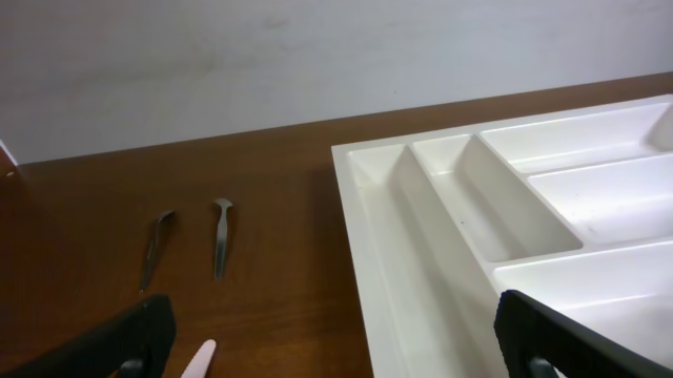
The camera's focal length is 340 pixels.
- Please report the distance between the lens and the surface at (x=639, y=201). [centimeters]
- 34.9 centimeters
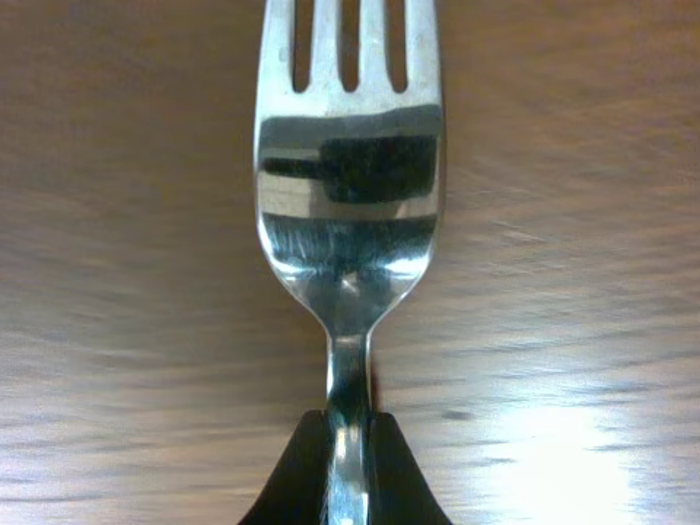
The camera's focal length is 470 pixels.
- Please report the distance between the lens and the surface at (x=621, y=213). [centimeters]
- 8.8 centimeters
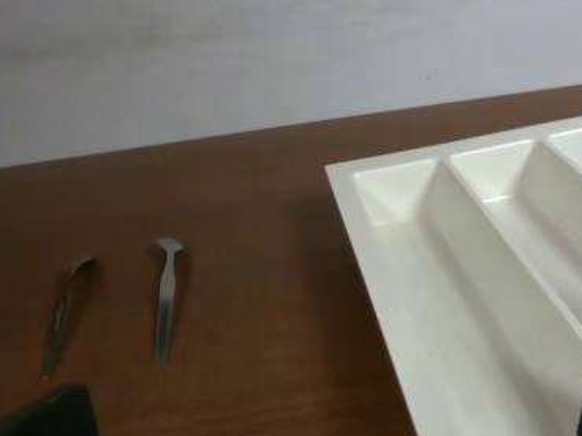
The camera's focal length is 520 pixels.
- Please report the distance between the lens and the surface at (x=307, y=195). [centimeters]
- 47.4 centimeters
